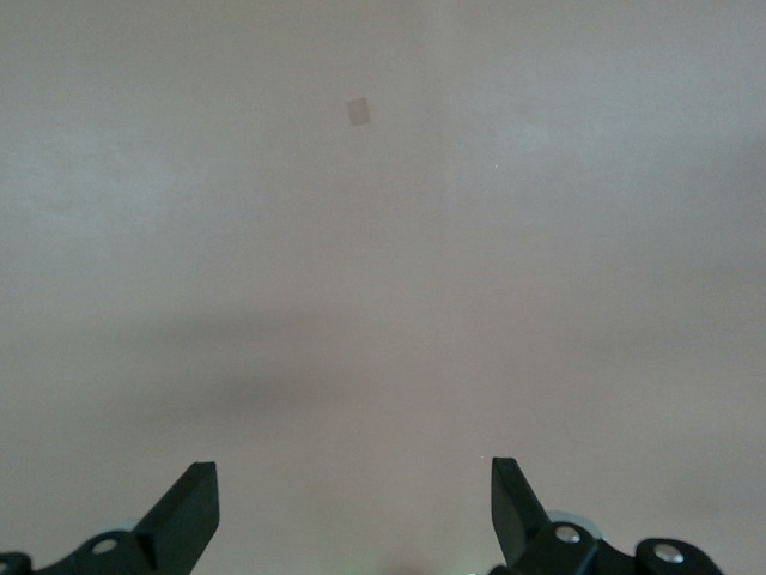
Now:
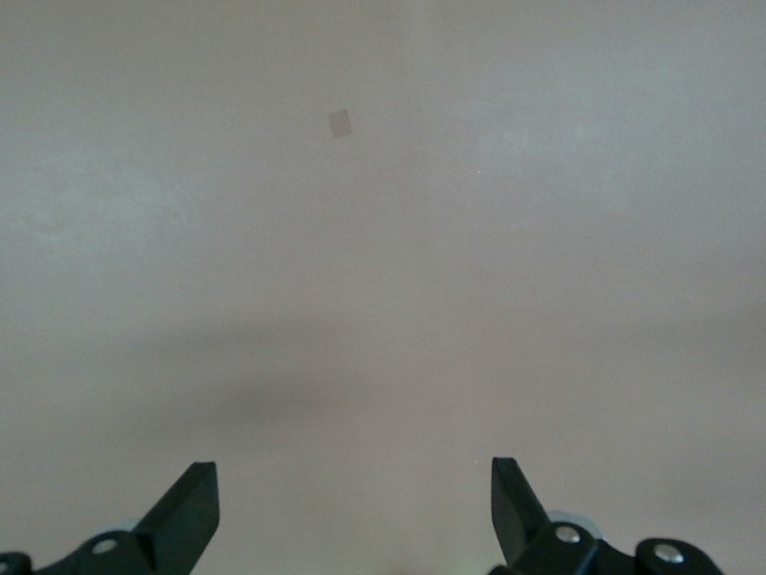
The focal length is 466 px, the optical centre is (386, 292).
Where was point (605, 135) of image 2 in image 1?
[624, 134]
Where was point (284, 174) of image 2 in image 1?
[299, 161]
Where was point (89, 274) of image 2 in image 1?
[98, 256]
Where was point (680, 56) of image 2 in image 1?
[705, 56]
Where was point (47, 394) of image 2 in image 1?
[51, 376]
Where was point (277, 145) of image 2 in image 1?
[293, 131]
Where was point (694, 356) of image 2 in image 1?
[704, 359]
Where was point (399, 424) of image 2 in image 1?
[405, 417]
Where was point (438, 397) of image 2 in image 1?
[446, 391]
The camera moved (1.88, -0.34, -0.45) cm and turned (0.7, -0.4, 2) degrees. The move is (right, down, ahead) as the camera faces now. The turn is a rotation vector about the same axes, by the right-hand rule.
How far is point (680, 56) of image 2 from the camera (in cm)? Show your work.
Match in image 1: (705, 56)
Lens distortion: small
Without the rotation = (705, 56) rotated by (-0.7, 0.4, -2) degrees = (699, 51)
Shift in x = 699 - 680 = 19 px
Pixels from centre = 699 - 386 = 313 px
Depth = (focal length * move right - pixels from centre * move ahead) / shift = (466 * 1.88 - 313 * (-0.45)) / 19 = (876.08 - (-140.85)) / 19 = 1016.93 / 19 = 53.5 cm
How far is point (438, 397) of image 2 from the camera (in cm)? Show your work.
Match in image 1: (446, 391)
Lens distortion: small
Without the rotation = (446, 391) rotated by (-0.7, 0.4, -2) degrees = (453, 395)
Shift in x = 453 - 438 = 15 px
Pixels from centre = 453 - 386 = 67 px
Depth = (focal length * move right - pixels from centre * move ahead) / shift = (466 * 1.88 - 67 * (-0.45)) / 15 = (876.08 - (-30.15)) / 15 = 906.23 / 15 = 60.4 cm
